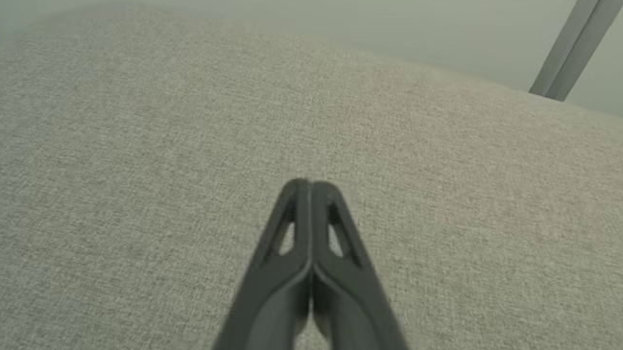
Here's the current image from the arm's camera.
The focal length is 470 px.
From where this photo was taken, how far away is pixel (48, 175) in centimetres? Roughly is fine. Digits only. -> 24
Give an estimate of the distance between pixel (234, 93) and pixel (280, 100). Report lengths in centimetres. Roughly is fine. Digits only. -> 3
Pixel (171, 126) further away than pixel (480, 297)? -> Yes.
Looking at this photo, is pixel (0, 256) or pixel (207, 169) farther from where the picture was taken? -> pixel (207, 169)
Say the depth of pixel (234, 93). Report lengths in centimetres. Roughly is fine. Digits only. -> 34
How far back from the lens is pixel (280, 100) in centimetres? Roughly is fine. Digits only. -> 34
